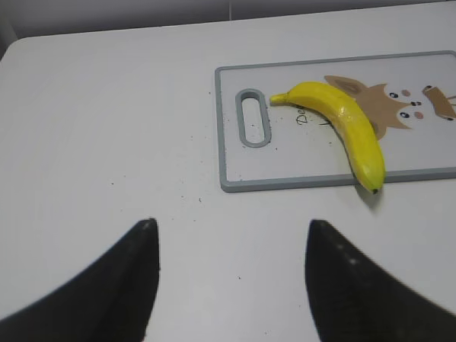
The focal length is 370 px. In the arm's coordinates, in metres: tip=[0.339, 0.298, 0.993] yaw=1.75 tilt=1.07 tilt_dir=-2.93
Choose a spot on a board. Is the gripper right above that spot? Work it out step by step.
Board: at (231, 129)
Going straight down, the gripper lands: below the image
Offset right in the image ≈ -0.011 m
Offset up in the image ≈ 0.282 m
Image right, in the arm's axes = (cos(yaw), sin(yaw)) = (cos(1.75), sin(1.75)) = (-0.178, 0.984)
Image up, in the arm's axes = (-sin(yaw), cos(yaw)) = (-0.984, -0.178)
Move = offset right × image right + offset up × image up = -0.011 × (-0.178, 0.984) + 0.282 × (-0.984, -0.178) = (-0.276, -0.061) m
Target = tip + move = (0.339, 0.298) + (-0.276, -0.061) = (0.063, 0.237) m
Distance to move = √((-0.276)² + (-0.061)²) = 0.283 m
Lined up (within 0.02 m)? 0.283 ≥ 0.02, so no
